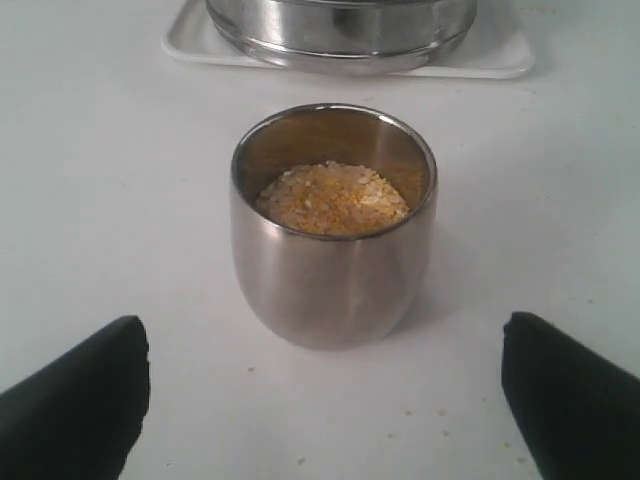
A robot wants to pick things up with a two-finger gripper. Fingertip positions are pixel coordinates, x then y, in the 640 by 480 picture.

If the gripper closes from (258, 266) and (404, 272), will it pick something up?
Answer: No

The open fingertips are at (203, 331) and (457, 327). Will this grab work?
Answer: No

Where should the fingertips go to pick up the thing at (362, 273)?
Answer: [[220, 259], [437, 273]]

